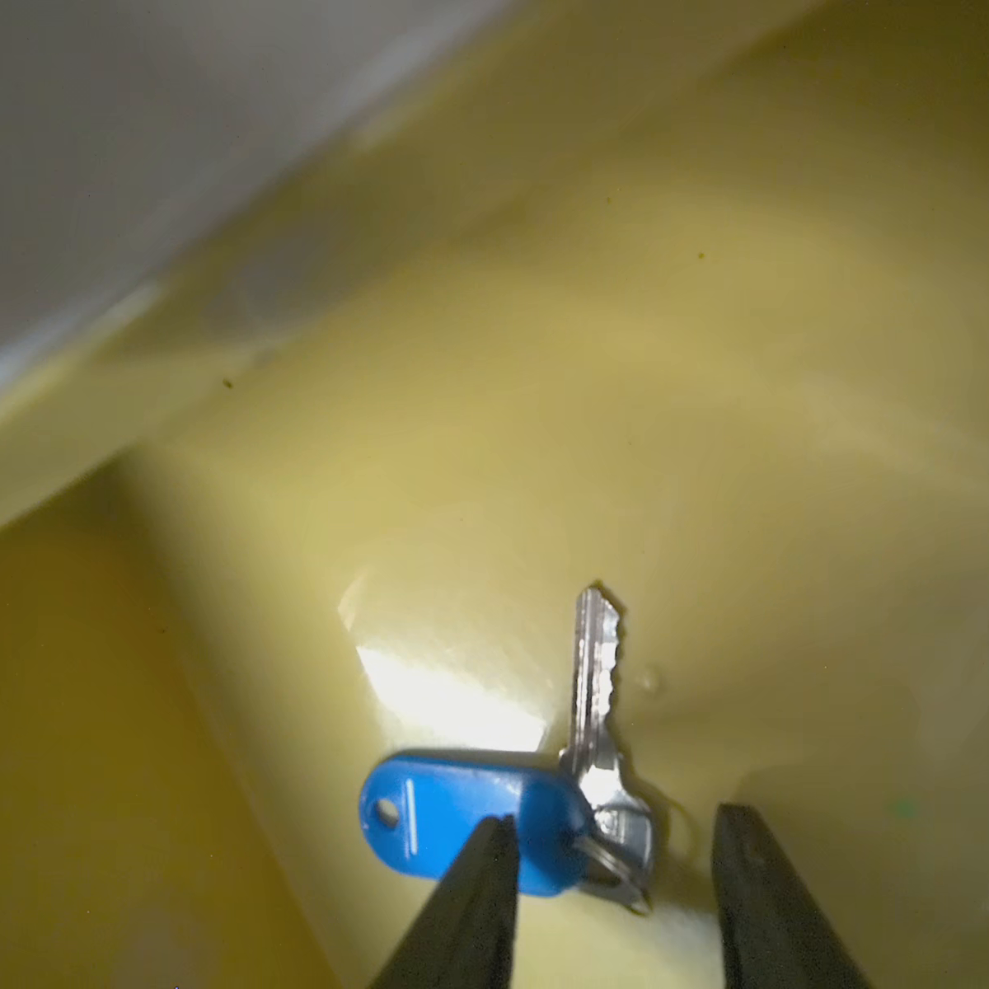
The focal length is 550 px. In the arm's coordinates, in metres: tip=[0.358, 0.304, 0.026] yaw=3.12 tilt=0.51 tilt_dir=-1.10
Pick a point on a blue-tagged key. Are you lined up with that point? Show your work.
Blue-tagged key: pixel (426, 801)
Going straight down, the gripper lands at: (588, 811)
Gap right in the picture ~ -0.032 m
Gap up in the picture ~ -0.003 m
Picture right, in the arm's axes = (cos(yaw), sin(yaw)) = (cos(3.12), sin(3.12)) = (-1.000, 0.022)
Picture up, in the arm's axes = (-sin(yaw), cos(yaw)) = (-0.022, -1.000)
Move = gap right * picture right + gap up * picture up = -0.032 * (-1.000, 0.022) + (-0.003) * (-0.022, -1.000) = (0.032, 0.002) m
New position = tip + move = (0.358, 0.304) + (0.032, 0.002) = (0.390, 0.306) m
Distance to move = sqrt(0.032**2 + 0.002**2) = 0.032 m
Lined up (within 0.02 m)? 0.032 >= 0.02, so no
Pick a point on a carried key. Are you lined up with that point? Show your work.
Carried key: pixel (618, 846)
Going straight down, the gripper lands at: (588, 811)
Gap right in the picture ~ 0.005 m
Gap up in the picture ~ -0.006 m
Picture right, in the arm's axes = (cos(yaw), sin(yaw)) = (cos(3.12), sin(3.12)) = (-1.000, 0.022)
Picture up, in the arm's axes = (-sin(yaw), cos(yaw)) = (-0.022, -1.000)
Move = gap right * picture right + gap up * picture up = 0.005 * (-1.000, 0.022) + (-0.006) * (-0.022, -1.000) = (-0.005, 0.006) m
New position = tip + move = (0.358, 0.304) + (-0.005, 0.006) = (0.353, 0.310) m
Distance to move = sqrt((-0.005)**2 + 0.006**2) = 0.008 m
Lined up (within 0.02 m)? 0.008 < 0.02, so yes
